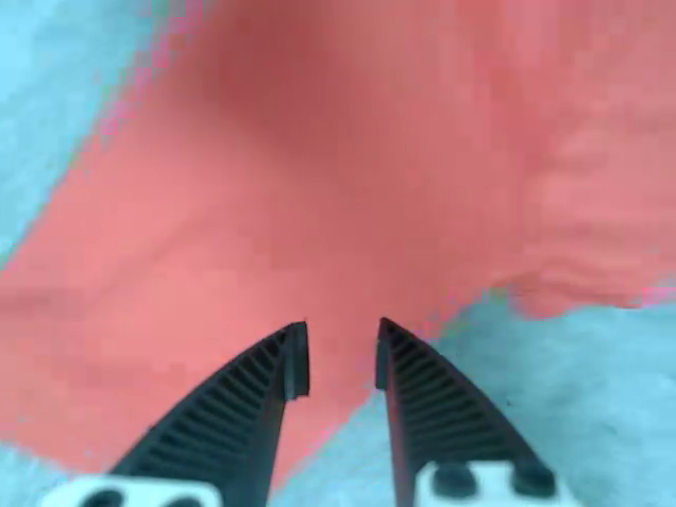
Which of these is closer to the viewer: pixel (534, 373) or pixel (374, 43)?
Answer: Pixel (374, 43)
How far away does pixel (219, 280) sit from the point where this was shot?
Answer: 20cm
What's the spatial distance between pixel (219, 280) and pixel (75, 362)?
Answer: 8cm
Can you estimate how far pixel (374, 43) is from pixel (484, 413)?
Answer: 13cm
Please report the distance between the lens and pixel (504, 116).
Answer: 18cm
